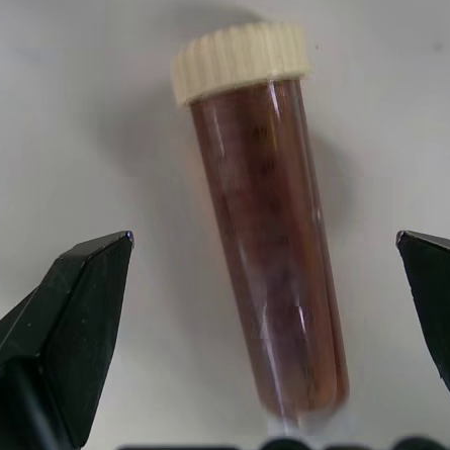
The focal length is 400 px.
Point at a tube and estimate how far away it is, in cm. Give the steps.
Pixel: (267, 246)
Opposite edges: (233, 26), (285, 422)
Apparent size = sqrt((285 - 233)**2 + (422 - 26)**2) = 399 px
Physical size ~ 10.6 cm
Distance = focal length * physical size / apparent size = 400 * 10.6 / 399 = 10.6 cm
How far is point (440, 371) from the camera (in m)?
0.09
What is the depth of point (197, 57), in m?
0.10
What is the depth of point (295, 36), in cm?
9.8
